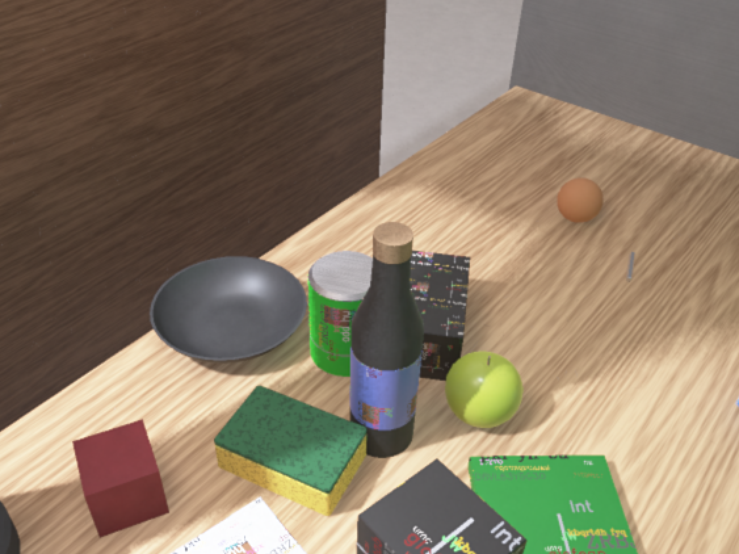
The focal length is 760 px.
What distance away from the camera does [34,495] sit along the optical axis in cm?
64.3

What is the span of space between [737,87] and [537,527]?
2.457 ft

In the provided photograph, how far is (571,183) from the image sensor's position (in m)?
0.96

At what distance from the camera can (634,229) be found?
3.197 ft

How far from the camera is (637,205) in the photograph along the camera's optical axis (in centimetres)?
101.6

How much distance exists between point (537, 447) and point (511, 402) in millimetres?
56

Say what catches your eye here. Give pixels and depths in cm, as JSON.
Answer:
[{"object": "ball", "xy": [579, 200], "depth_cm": 94.4}, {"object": "bottle", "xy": [387, 347], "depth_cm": 59.7}, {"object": "box", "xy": [440, 309], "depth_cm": 75.0}, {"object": "can", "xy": [335, 307], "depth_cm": 69.8}]

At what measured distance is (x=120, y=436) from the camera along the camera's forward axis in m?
0.62

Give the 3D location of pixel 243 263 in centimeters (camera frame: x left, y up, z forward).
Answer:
(14.2, 1.5, 84.8)

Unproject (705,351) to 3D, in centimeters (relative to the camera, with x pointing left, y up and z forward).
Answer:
(-35.5, -7.9, 80.6)

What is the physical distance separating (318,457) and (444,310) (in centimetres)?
20.2

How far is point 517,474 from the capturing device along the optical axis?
25.97 inches

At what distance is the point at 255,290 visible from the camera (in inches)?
33.20

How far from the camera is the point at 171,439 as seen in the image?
0.69 m
